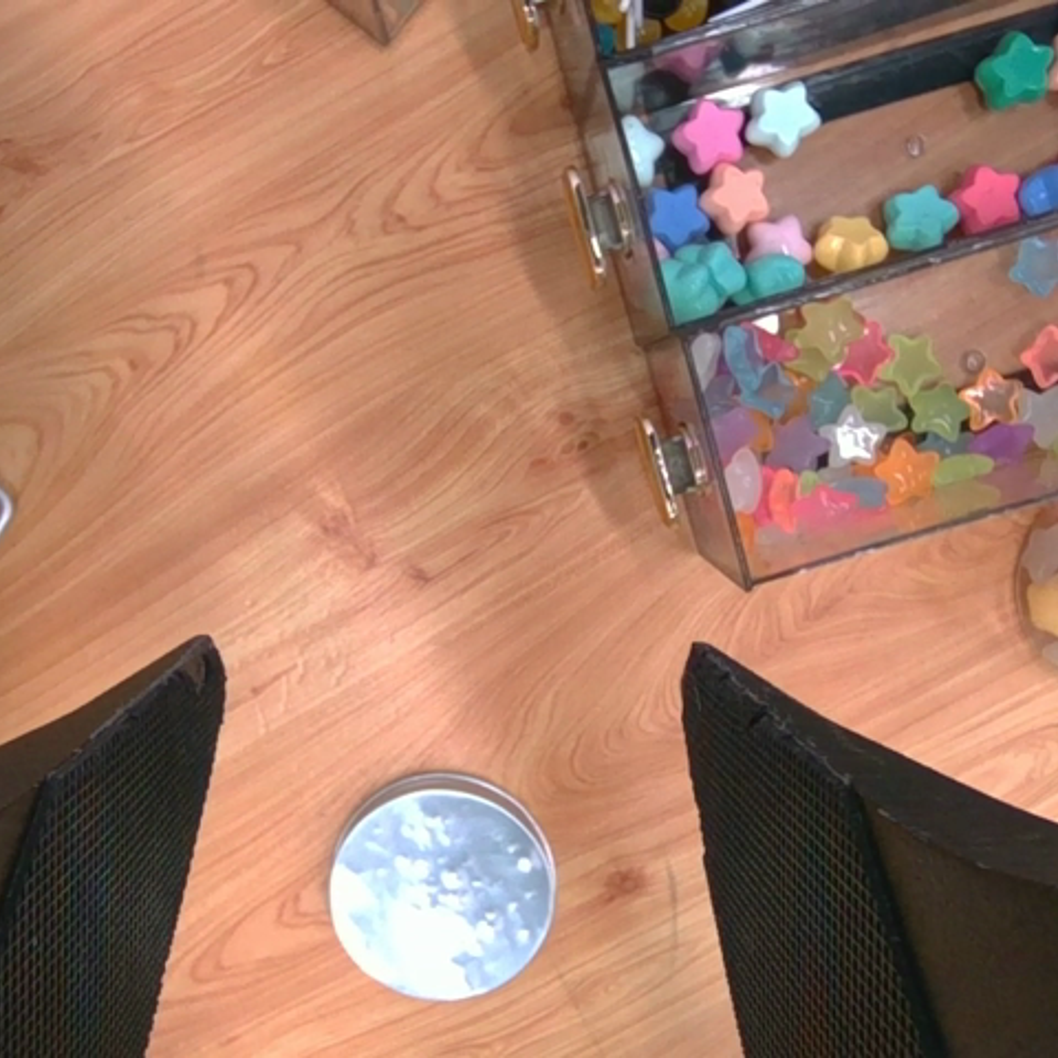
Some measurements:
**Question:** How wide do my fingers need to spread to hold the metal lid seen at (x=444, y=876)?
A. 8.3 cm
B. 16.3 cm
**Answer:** A

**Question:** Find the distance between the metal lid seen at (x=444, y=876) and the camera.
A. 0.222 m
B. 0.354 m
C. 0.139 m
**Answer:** B

